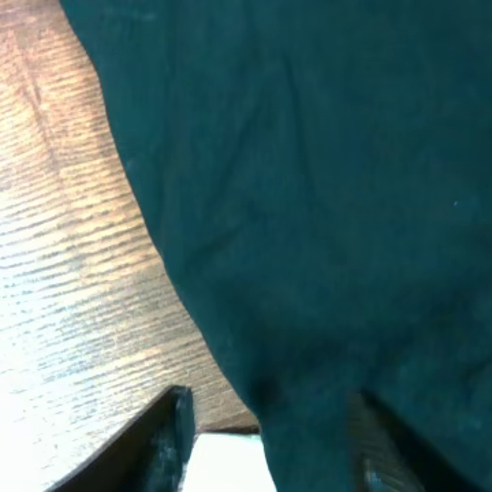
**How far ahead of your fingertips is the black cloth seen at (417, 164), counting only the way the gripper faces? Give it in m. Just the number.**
0.083

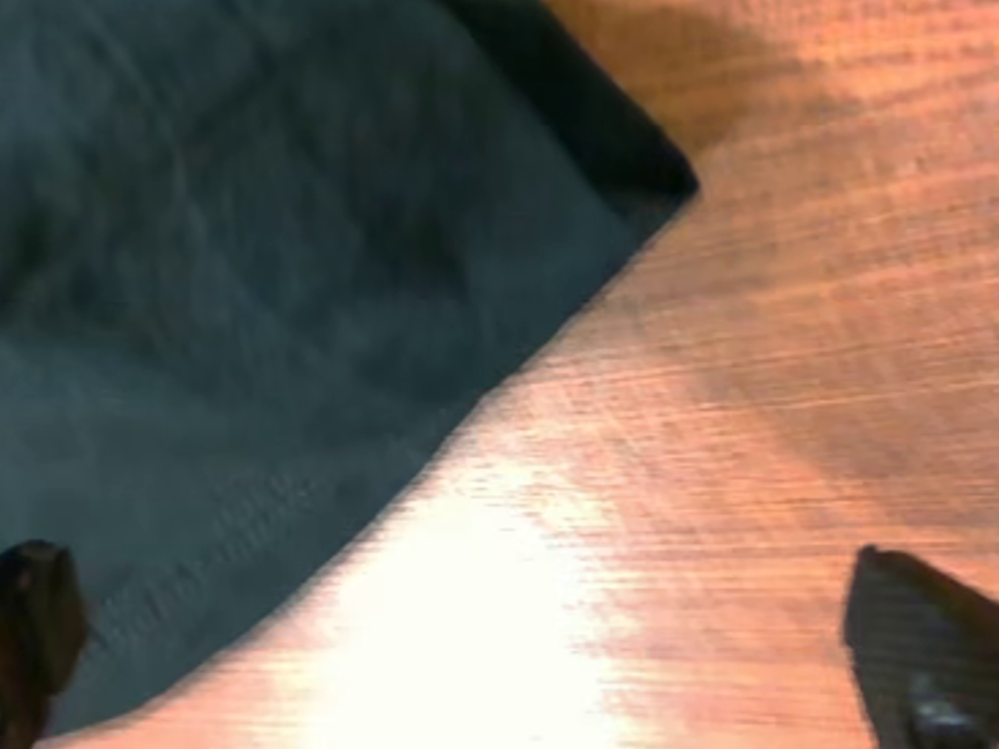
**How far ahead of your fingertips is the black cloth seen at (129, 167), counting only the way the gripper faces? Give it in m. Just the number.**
0.087

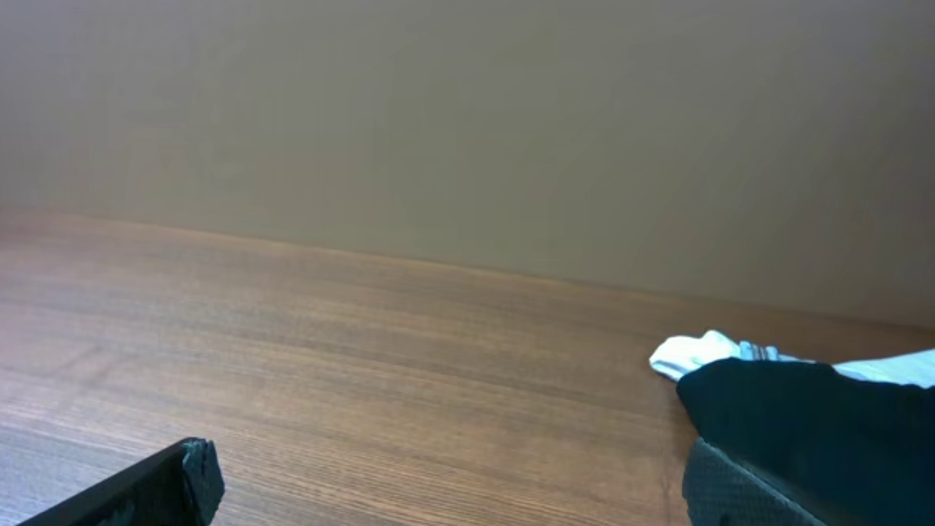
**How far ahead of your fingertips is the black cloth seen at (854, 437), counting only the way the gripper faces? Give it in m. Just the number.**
0.203

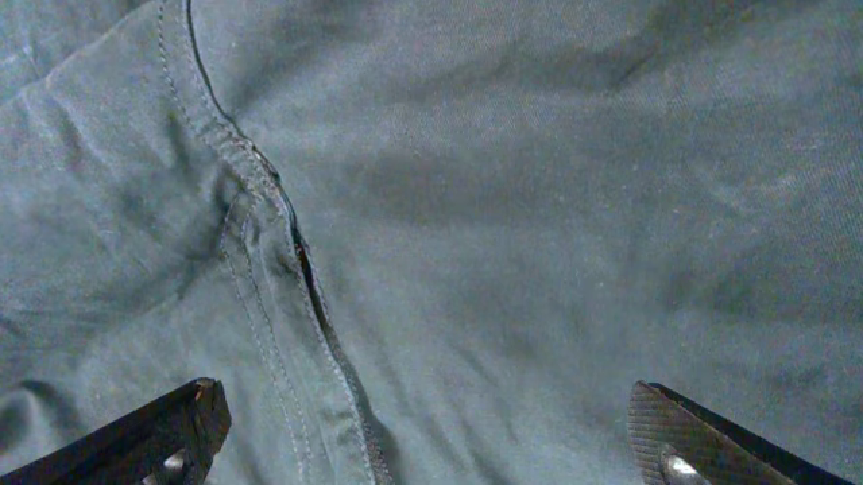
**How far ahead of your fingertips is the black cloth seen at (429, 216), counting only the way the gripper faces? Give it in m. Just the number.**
0.075

